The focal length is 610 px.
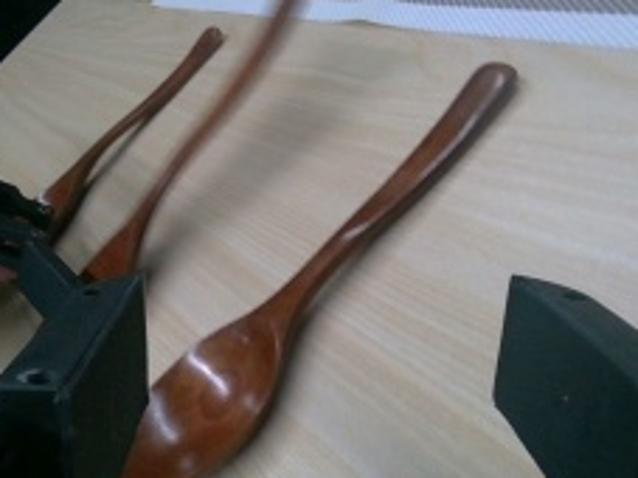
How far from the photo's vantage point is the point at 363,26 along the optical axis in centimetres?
28.4

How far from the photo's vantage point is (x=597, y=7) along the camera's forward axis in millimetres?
219

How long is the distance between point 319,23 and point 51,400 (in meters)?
0.275

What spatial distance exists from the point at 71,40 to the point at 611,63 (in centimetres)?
42.9

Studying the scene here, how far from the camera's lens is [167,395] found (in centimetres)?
18.8

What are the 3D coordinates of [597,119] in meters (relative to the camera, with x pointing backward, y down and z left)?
(-0.190, -0.035, -0.082)

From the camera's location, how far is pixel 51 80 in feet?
1.513

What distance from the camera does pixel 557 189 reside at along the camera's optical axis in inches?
7.14

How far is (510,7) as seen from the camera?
0.792 feet

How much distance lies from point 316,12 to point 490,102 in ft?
0.462

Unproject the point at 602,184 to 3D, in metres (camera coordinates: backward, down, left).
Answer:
(-0.176, -0.015, -0.077)

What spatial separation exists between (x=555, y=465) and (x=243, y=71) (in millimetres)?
262

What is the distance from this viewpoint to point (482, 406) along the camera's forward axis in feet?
0.499

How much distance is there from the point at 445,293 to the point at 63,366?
0.418ft

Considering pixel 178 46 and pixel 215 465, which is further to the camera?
pixel 178 46

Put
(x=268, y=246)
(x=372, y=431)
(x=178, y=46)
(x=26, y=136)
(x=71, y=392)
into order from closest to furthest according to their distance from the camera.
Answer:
(x=71, y=392)
(x=372, y=431)
(x=268, y=246)
(x=178, y=46)
(x=26, y=136)

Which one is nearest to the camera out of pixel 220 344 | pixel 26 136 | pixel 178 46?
pixel 220 344

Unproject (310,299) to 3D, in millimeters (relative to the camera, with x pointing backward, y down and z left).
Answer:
(-189, 19, 3)

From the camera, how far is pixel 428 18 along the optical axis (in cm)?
26.3

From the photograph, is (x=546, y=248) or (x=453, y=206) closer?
(x=546, y=248)

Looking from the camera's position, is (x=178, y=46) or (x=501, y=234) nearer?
(x=501, y=234)

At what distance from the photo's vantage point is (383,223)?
19.8 centimetres

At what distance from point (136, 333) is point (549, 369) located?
60 mm
